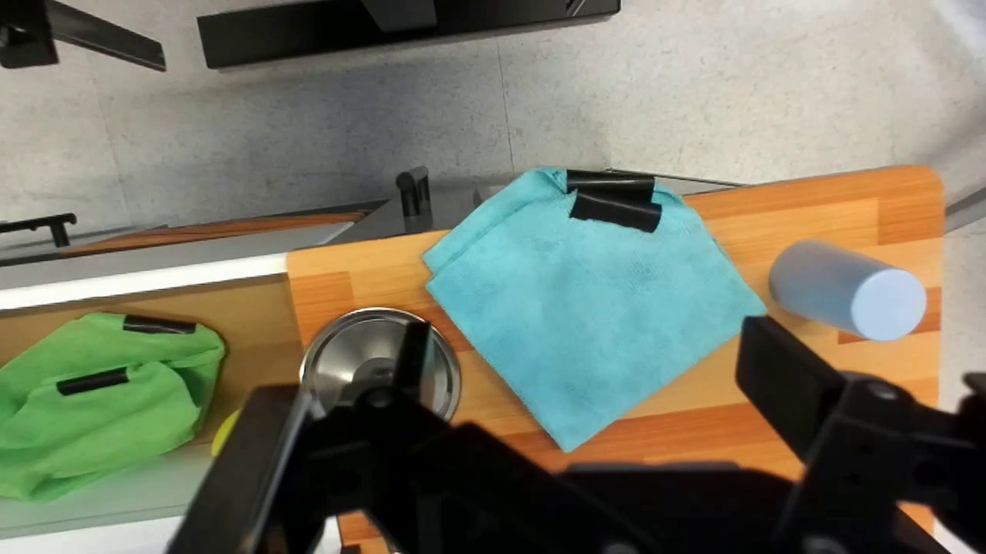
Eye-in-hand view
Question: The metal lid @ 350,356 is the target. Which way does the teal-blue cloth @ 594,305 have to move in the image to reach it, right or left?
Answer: Left.

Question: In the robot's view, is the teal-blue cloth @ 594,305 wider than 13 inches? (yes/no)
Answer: No.

